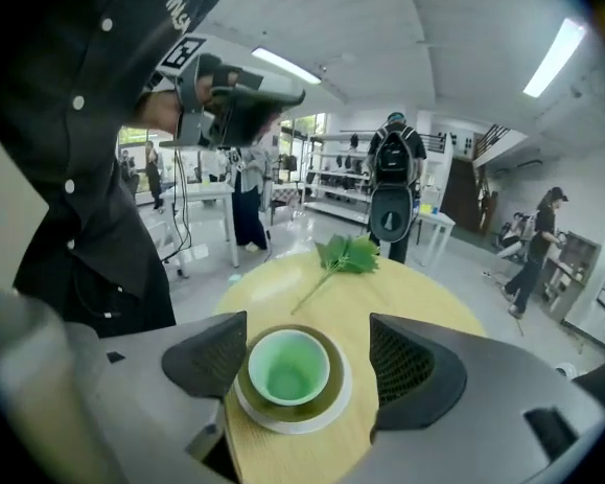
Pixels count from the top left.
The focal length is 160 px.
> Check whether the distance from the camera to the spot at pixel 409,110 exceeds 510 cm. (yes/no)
No
